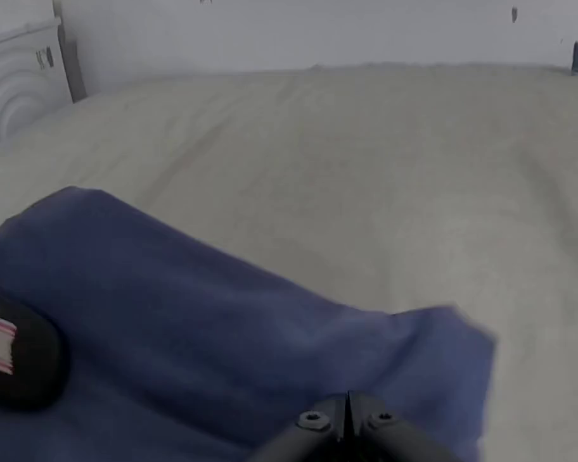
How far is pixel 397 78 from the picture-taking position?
27.22 inches

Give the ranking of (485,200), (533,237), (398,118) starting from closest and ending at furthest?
1. (533,237)
2. (485,200)
3. (398,118)

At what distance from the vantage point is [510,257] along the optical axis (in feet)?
0.694

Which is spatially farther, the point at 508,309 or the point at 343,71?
the point at 343,71

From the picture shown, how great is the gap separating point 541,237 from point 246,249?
22.2 centimetres

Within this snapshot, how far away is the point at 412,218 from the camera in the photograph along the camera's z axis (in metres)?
0.264

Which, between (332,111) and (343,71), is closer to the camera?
(332,111)

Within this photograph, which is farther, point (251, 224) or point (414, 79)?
point (414, 79)

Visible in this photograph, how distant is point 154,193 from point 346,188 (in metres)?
0.196

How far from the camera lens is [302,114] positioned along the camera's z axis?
0.508 metres

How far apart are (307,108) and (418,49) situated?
2.215ft

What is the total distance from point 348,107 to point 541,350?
449 mm

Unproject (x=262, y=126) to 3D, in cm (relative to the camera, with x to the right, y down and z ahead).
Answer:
(-4.0, -14.4, 48.6)

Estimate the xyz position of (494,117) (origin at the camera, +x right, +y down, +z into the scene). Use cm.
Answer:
(28.6, -16.6, 43.8)

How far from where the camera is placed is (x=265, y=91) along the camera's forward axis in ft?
2.234

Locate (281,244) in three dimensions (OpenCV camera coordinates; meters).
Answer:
(-0.005, 0.010, 0.261)

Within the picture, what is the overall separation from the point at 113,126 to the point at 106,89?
873 mm

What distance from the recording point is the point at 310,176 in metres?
0.342

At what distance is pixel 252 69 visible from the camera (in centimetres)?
113.6

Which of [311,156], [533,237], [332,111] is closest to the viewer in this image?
[533,237]

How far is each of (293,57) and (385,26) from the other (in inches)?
12.09

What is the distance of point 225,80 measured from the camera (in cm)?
91.5

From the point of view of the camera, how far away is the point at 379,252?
23.7cm
